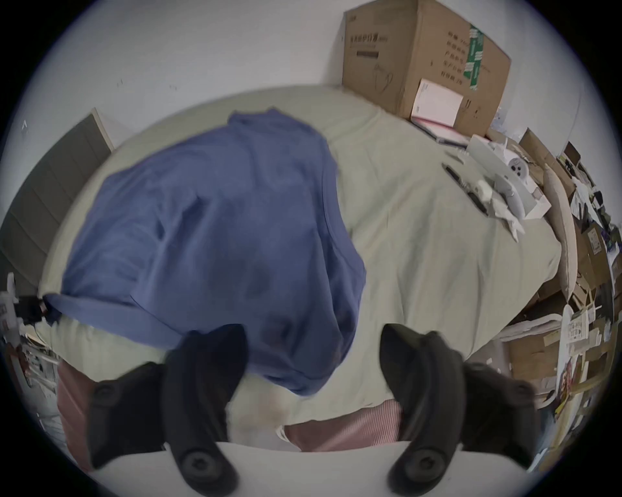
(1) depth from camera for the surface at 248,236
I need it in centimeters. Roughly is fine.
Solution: 22 cm
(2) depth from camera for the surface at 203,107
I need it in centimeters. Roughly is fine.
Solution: 59 cm
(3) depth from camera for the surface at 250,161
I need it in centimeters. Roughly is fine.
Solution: 26 cm
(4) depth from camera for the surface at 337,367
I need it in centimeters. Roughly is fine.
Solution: 13 cm
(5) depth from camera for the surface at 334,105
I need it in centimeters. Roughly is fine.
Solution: 46 cm
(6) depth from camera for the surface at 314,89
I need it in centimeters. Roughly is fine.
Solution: 63 cm
